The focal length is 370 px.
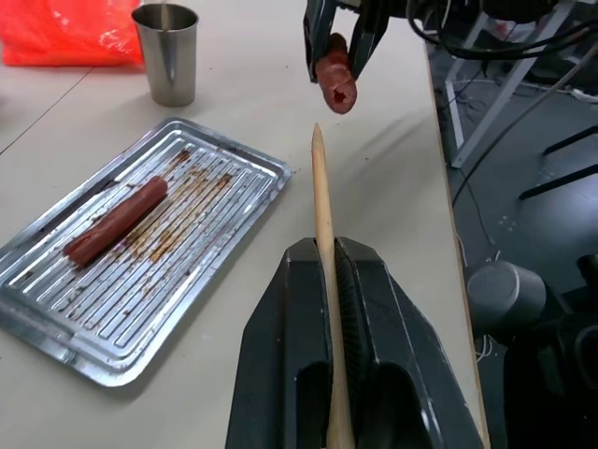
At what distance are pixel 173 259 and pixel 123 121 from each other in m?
0.189

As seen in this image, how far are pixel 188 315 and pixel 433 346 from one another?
207 mm

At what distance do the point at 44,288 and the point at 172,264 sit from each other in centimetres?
8.2

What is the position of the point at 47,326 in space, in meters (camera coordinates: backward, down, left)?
(-0.226, 0.062, 0.154)

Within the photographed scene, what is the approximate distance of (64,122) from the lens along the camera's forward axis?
360 mm

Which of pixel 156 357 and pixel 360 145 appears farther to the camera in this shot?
pixel 360 145

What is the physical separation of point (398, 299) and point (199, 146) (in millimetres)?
321

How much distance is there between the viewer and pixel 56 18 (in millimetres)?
388

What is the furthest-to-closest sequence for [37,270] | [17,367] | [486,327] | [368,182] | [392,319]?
1. [486,327]
2. [368,182]
3. [37,270]
4. [17,367]
5. [392,319]

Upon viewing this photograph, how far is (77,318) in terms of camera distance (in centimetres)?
23.1

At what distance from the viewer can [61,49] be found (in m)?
0.396

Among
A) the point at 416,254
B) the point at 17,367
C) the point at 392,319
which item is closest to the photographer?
the point at 392,319

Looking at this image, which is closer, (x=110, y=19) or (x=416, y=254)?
(x=416, y=254)

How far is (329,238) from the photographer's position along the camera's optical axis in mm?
100

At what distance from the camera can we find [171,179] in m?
0.322

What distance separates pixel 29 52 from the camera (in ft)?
1.312

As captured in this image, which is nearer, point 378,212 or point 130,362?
point 130,362

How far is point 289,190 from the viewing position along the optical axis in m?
0.336

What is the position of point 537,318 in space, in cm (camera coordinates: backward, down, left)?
(-41.1, 10.4, -27.4)

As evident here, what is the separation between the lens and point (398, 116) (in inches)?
17.30

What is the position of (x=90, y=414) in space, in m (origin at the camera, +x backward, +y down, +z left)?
(-0.201, 0.104, 0.114)

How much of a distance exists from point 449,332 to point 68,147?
361 mm

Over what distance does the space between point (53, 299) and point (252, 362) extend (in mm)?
232
